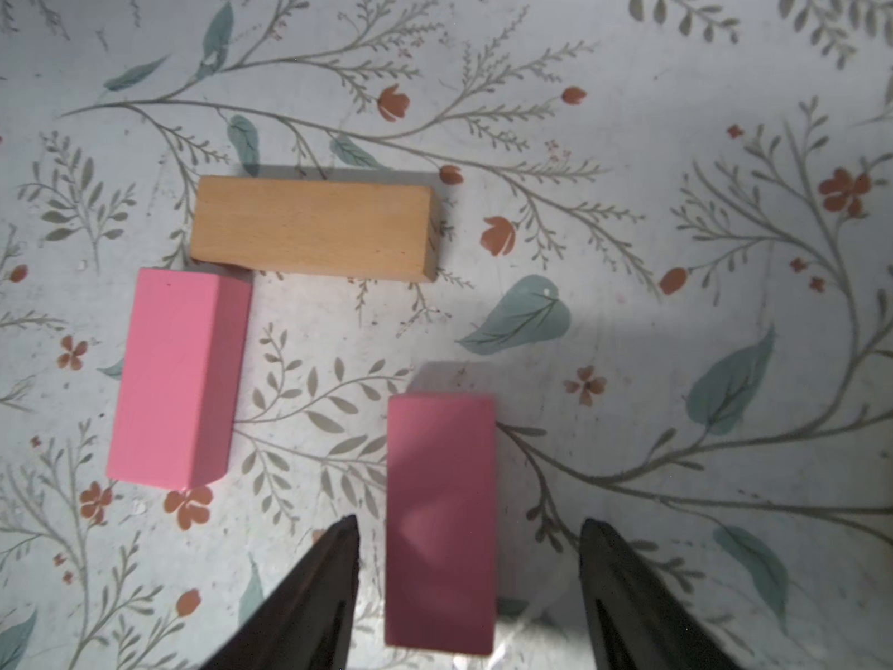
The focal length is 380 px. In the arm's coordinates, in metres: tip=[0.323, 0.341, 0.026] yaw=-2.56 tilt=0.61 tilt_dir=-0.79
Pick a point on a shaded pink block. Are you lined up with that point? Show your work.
Shaded pink block: at (440, 464)
Where the gripper would land if lowered vertically: (476, 543)
Offset right in the picture ≈ -0.009 m
Offset up in the picture ≈ 0.019 m
Picture right, in the arm's axes = (cos(yaw), sin(yaw)) = (cos(-2.56), sin(-2.56)) = (-0.836, -0.549)
Picture up, in the arm's axes = (-sin(yaw), cos(yaw)) = (0.549, -0.836)
Move = offset right × picture right + offset up × picture up = -0.009 × (-0.836, -0.549) + 0.019 × (0.549, -0.836) = (0.018, -0.011) m
New position = tip + move = (0.323, 0.341) + (0.018, -0.011) = (0.341, 0.330) m
Length of the move = √(0.018² + (-0.011)²) = 0.021 m
Lined up (within 0.02 m)? 0.021 ≥ 0.02, so no
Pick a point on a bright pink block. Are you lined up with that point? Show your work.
Bright pink block: at (178, 376)
Where the gripper would land if lowered vertically: (476, 543)
Offset right in the picture ≈ -0.089 m
Offset up in the picture ≈ 0.039 m
Picture right, in the arm's axes = (cos(yaw), sin(yaw)) = (cos(-2.56), sin(-2.56)) = (-0.836, -0.549)
Picture up, in the arm's axes = (-sin(yaw), cos(yaw)) = (0.549, -0.836)
Move = offset right × picture right + offset up × picture up = -0.089 × (-0.836, -0.549) + 0.039 × (0.549, -0.836) = (0.096, 0.016) m
New position = tip + move = (0.323, 0.341) + (0.096, 0.016) = (0.419, 0.357) m
Length of the move = √(0.096² + 0.016²) = 0.097 m
Lined up (within 0.02 m)? 0.097 ≥ 0.02, so no
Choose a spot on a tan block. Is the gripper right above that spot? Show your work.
Tan block: at (311, 229)
Where the gripper would land if lowered vertically: (476, 543)
Offset right in the picture ≈ -0.049 m
Offset up in the picture ≈ 0.079 m
Picture right, in the arm's axes = (cos(yaw), sin(yaw)) = (cos(-2.56), sin(-2.56)) = (-0.836, -0.549)
Picture up, in the arm's axes = (-sin(yaw), cos(yaw)) = (0.549, -0.836)
Move = offset right × picture right + offset up × picture up = -0.049 × (-0.836, -0.549) + 0.079 × (0.549, -0.836) = (0.084, -0.039) m
New position = tip + move = (0.323, 0.341) + (0.084, -0.039) = (0.407, 0.302) m
Length of the move = √(0.084² + (-0.039)²) = 0.093 m
Lined up (within 0.02 m)? 0.093 ≥ 0.02, so no
